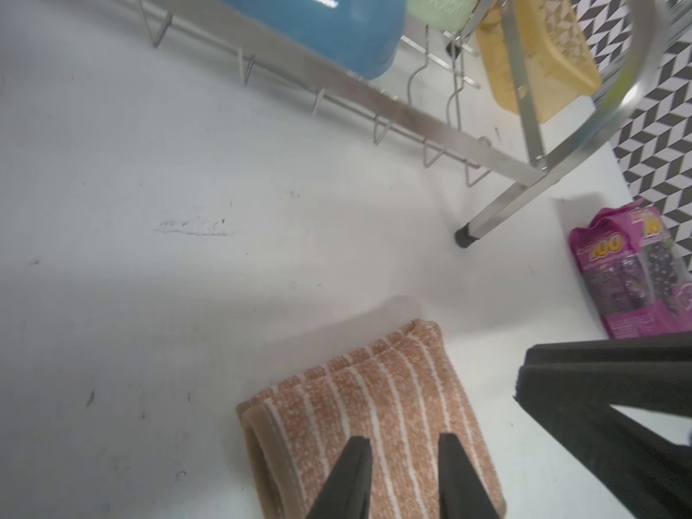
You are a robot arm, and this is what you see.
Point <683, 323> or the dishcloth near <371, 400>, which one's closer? The dishcloth near <371, 400>.
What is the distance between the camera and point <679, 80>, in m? 0.44 metres.
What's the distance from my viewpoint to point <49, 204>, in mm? 148 millimetres.
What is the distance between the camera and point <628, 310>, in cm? 26 centimetres.
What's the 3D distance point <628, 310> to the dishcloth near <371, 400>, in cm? 30 centimetres.
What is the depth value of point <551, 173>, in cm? 17 centimetres.
